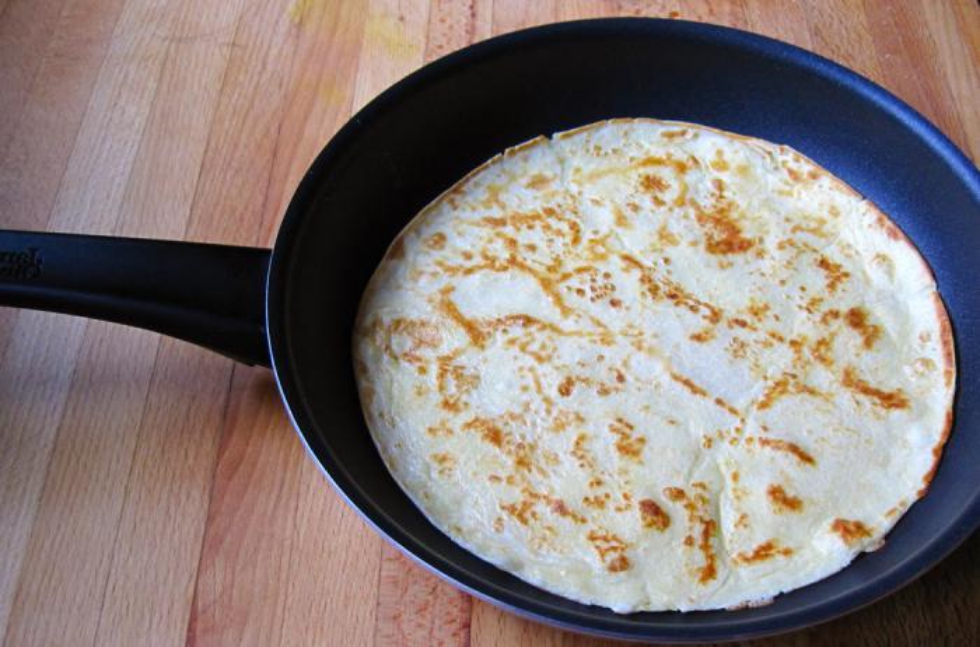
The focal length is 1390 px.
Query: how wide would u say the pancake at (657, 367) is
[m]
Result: Maybe 0.21 m.
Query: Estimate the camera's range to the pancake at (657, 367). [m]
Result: Roughly 0.49 m from the viewpoint.
